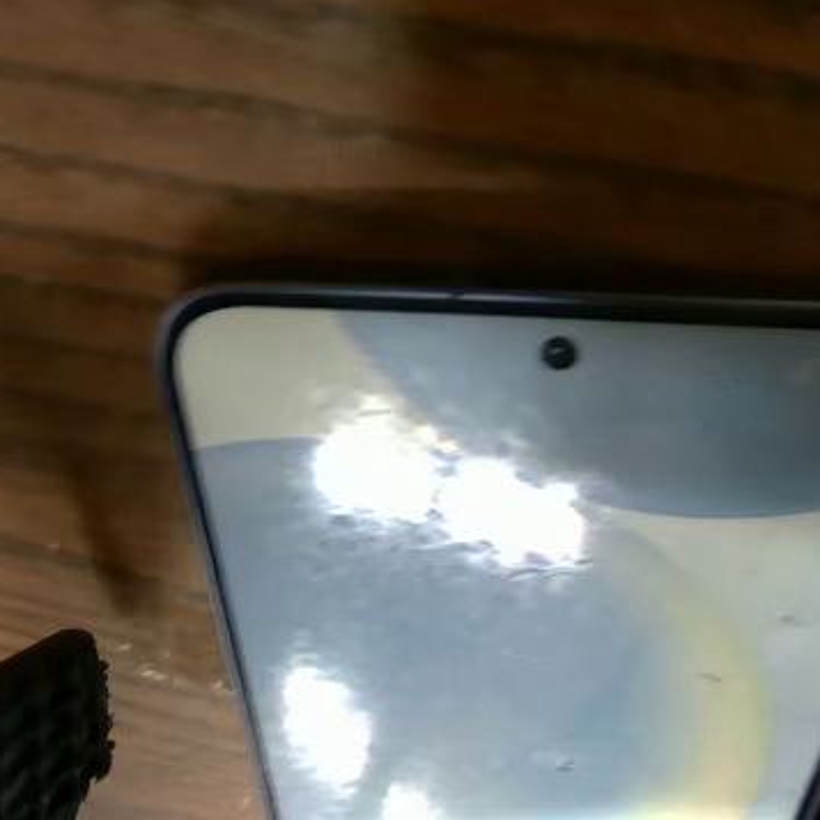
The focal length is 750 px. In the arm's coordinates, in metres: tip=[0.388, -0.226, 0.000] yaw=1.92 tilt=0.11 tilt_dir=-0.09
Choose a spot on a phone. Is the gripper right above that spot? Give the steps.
Phone: at (568, 508)
Spot straight below the gripper: (458, 672)
Offset right in the image: about 0.012 m
Offset up in the image: about 0.028 m
Image right, in the arm's axes = (cos(yaw), sin(yaw)) = (cos(1.92), sin(1.92)) = (-0.342, 0.940)
Image up, in the arm's axes = (-sin(yaw), cos(yaw)) = (-0.940, -0.342)
Move = offset right * image right + offset up * image up = 0.012 * (-0.342, 0.940) + 0.028 * (-0.940, -0.342) = (-0.030, 0.002) m
Target = tip + move = (0.388, -0.226) + (-0.030, 0.002) = (0.358, -0.224) m
Distance to move = sqrt((-0.030)^2 + 0.002^2) = 0.030 m
Lined up (within 0.02 m)? 0.030 >= 0.02, so no
